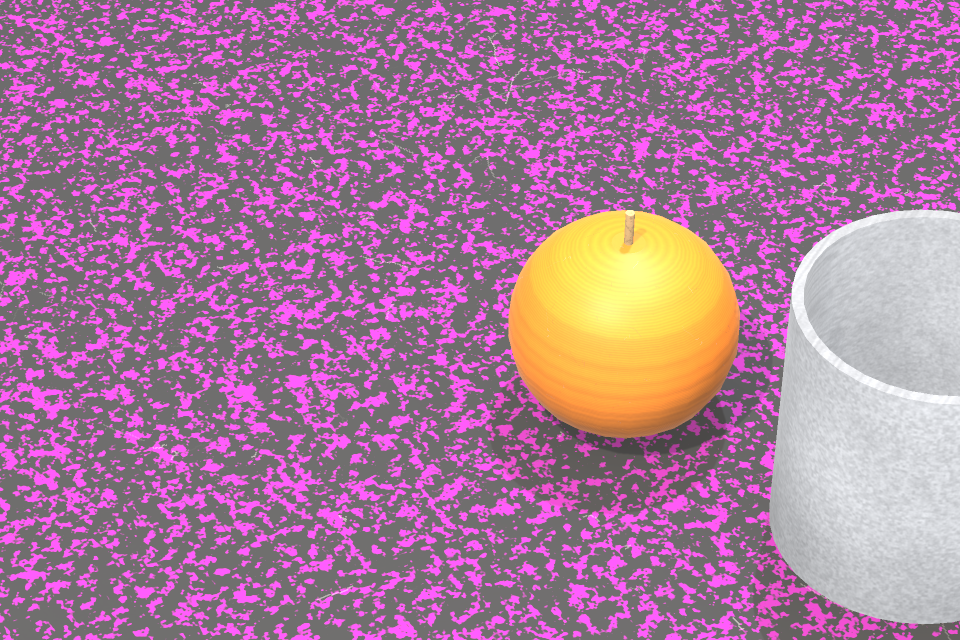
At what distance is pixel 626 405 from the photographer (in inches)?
32.79

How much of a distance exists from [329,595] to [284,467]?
5.0 cm

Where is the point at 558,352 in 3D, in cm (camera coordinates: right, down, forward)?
(2.1, 0.9, 83.1)

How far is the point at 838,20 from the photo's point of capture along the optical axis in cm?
101.2

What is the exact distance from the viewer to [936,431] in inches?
30.25

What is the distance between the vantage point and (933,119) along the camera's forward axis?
97.3 cm

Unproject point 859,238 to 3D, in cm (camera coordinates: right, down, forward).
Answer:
(9.8, -2.1, 81.4)

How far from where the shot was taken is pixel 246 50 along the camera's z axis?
3.266 feet

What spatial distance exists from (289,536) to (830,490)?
0.144 metres

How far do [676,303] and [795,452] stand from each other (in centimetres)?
5.3

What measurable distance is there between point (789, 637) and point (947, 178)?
0.199 metres

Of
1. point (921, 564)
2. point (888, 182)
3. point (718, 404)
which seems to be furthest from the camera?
point (888, 182)

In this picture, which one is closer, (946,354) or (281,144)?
(946,354)

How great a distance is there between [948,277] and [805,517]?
2.96 inches

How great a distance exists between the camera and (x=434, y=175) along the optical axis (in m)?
0.949

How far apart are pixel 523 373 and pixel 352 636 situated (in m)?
0.090

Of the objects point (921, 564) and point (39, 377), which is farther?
point (39, 377)

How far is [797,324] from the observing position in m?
0.784

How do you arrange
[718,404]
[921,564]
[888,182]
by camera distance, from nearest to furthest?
[921,564]
[718,404]
[888,182]

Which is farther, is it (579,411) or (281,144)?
(281,144)

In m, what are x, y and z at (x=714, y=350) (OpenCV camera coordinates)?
(0.062, 0.008, 0.836)

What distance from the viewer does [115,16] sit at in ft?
3.307

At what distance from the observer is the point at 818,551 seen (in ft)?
2.666
